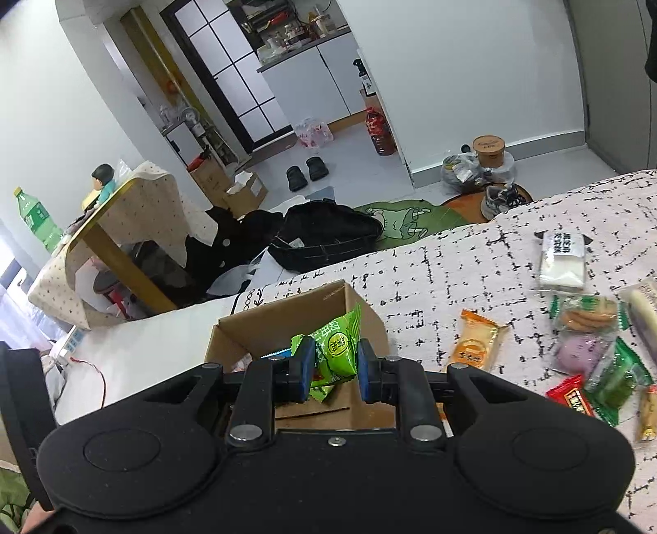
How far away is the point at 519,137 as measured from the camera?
110.0 cm

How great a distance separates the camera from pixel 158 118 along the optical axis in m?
2.241

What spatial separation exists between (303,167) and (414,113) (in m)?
1.067

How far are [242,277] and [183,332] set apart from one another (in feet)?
2.447

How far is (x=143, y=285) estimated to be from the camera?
87.2cm

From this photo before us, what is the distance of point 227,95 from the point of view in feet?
8.481

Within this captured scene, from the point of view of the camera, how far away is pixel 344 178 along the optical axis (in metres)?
1.659

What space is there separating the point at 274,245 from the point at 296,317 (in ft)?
2.546

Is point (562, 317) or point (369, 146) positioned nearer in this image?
point (562, 317)

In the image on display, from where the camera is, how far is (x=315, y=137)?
2.141 metres

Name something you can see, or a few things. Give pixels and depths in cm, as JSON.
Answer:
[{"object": "red packet", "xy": [570, 396], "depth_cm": 17.8}, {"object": "green packet", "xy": [336, 349], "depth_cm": 13.2}, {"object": "orange packet", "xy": [472, 345], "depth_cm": 25.0}]

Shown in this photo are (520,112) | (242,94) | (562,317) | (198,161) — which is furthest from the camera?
(242,94)

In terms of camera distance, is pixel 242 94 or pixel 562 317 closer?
pixel 562 317

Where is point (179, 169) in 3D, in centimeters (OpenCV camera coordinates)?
(-89.6, -58.3, 152.0)

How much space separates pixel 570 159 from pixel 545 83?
35.8 cm

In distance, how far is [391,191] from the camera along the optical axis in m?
1.387

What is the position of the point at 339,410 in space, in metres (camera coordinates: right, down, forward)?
(0.003, 0.138, 0.281)

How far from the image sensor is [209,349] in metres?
0.285
